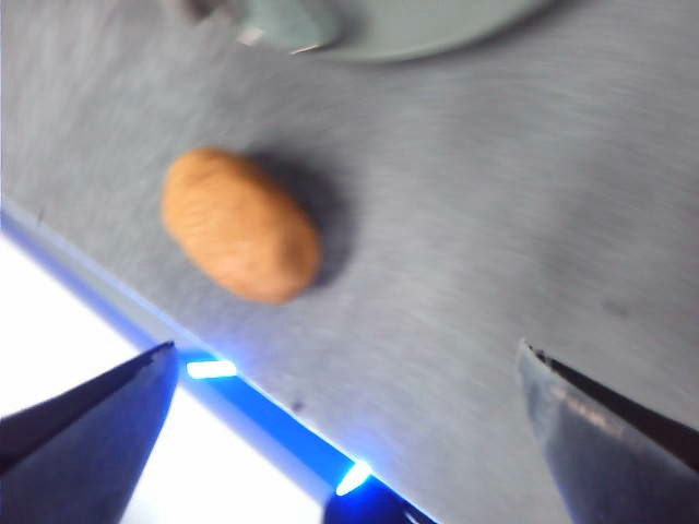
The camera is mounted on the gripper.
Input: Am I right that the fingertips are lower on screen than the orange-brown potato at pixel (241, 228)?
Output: Yes.
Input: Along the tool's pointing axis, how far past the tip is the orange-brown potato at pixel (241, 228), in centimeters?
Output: It's 11.2 cm.
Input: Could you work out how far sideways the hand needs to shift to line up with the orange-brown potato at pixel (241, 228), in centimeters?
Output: Around 5.6 cm left.
